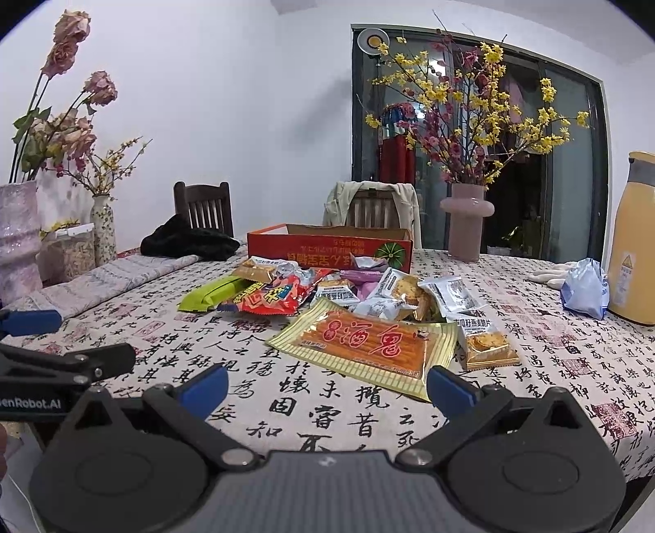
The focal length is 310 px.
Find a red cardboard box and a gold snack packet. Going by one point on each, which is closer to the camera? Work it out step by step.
Red cardboard box: pixel (328, 247), depth ≈ 56.9 cm
Gold snack packet: pixel (387, 354), depth ≈ 25.9 cm
Comparison: 25.9 < 56.9
Closer: gold snack packet
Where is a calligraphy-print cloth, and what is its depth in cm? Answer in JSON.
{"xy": [283, 402], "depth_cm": 21.4}
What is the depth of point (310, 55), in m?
1.77
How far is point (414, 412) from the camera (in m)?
0.20
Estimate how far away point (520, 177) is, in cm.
317.7
